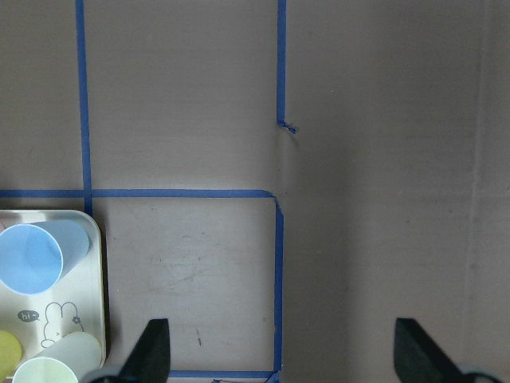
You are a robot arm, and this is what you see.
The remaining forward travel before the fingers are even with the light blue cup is 28.6 cm.
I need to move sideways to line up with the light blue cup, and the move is 27.7 cm to the left.
